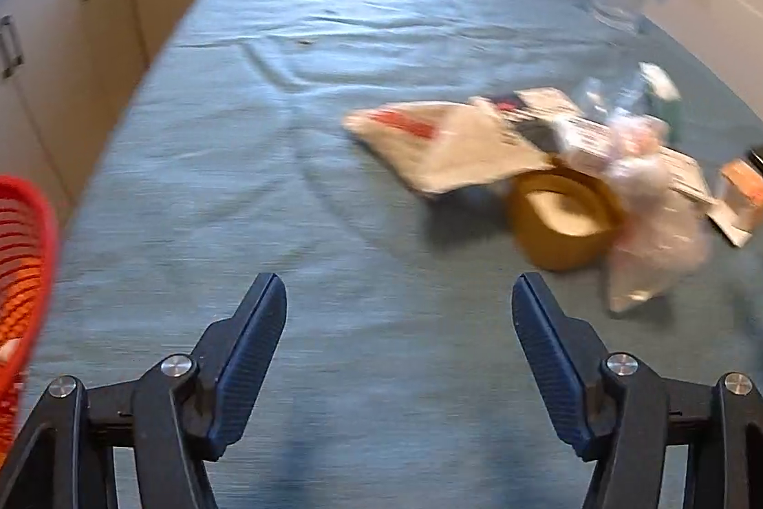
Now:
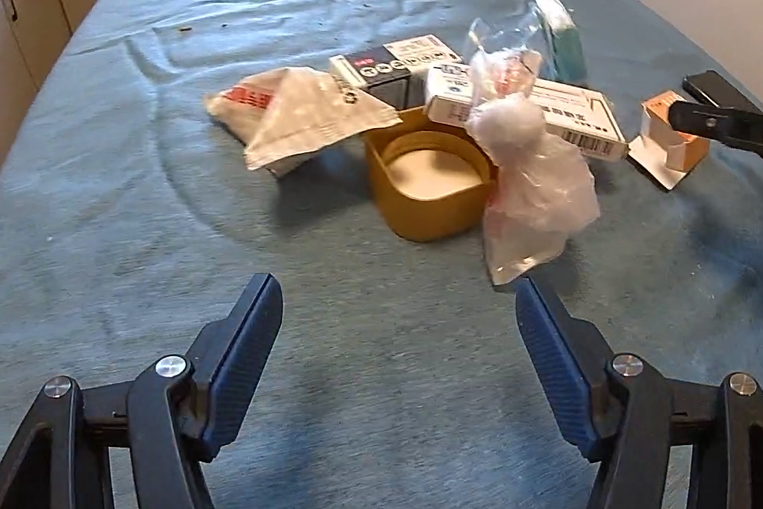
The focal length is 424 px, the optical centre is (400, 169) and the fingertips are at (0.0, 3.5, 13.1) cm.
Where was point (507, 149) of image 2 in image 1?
[642, 200]
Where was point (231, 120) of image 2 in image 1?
[378, 141]
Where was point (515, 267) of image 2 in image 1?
[629, 297]
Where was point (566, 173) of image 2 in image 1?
[685, 224]
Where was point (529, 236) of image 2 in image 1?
[648, 273]
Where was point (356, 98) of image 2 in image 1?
[513, 140]
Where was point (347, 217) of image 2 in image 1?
[488, 243]
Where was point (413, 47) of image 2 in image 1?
[540, 97]
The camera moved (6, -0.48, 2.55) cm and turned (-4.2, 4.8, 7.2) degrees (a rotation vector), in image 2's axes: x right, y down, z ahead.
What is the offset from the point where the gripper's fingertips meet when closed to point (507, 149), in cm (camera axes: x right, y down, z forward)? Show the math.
In image 1: (642, 200)
Lens distortion: too large to triangulate
Estimated depth ≈ 16.2 cm
Right of the camera = (x - centre x) · depth / focal length = (507 - 400) · 16.2 / 424 = 4.1 cm
Down from the camera = (y - centre y) · depth / focal length = (149 - 169) · 16.2 / 424 = -0.8 cm
Offset = (right, down, depth) - fingertips = (4.1, -0.8, 16.2) - (0.0, 3.5, 13.1) = (4.1, -4.3, 3.1) cm
Is that point where the fingertips would close? no
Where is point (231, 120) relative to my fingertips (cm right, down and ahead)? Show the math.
In image 1: (378, 141)
Lens distortion: too large to triangulate
Estimated depth ≈ 23.4 cm
Right of the camera ≈ -9.9 cm
Down from the camera ≈ -2.9 cm
Offset = (right, down, depth) - fingertips = (-9.9, -2.9, 23.4) - (0.0, 3.5, 13.1) = (-9.9, -6.4, 10.3) cm
Is that point where the fingertips would close? no
